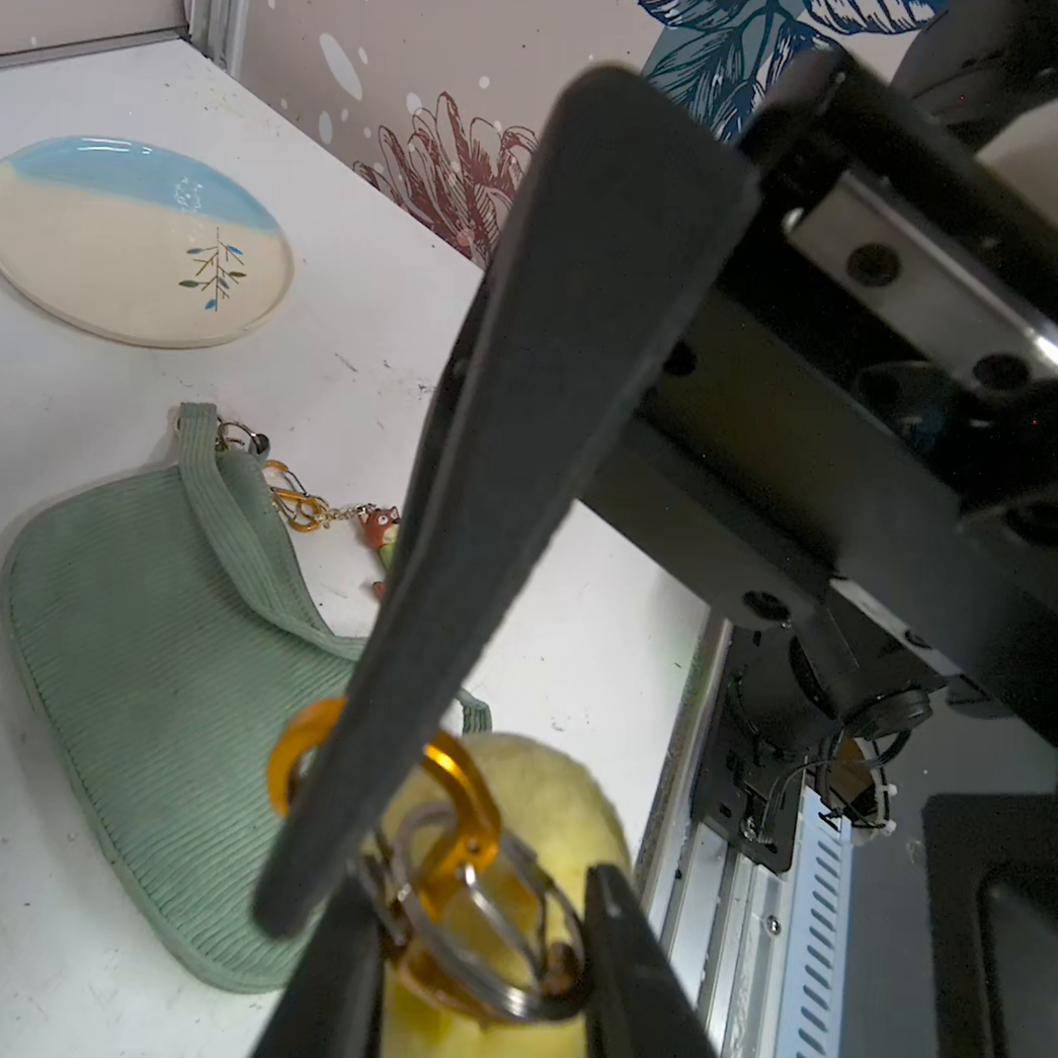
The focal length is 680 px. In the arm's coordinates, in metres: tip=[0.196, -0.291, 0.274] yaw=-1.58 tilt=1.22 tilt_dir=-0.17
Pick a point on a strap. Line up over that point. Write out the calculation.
Strap: pixel (235, 545)
Going straight down, the gripper lands at: (239, 1050)
Error right in the image ~ -0.053 m
Error up in the image ~ 0.199 m
Image right, in the arm's axes = (cos(yaw), sin(yaw)) = (cos(-1.58), sin(-1.58)) = (-0.009, -1.000)
Image up, in the arm's axes = (-sin(yaw), cos(yaw)) = (1.000, -0.009)
Move = error right * image right + error up * image up = -0.053 * (-0.009, -1.000) + 0.199 * (1.000, -0.009) = (0.199, 0.051) m
Target = tip + move = (0.196, -0.291) + (0.199, 0.051) = (0.395, -0.240) m
Length of the move = sqrt(0.199**2 + 0.051**2) = 0.205 m
Lined up before moving (within 0.02 m)? 0.205 >= 0.02, so no
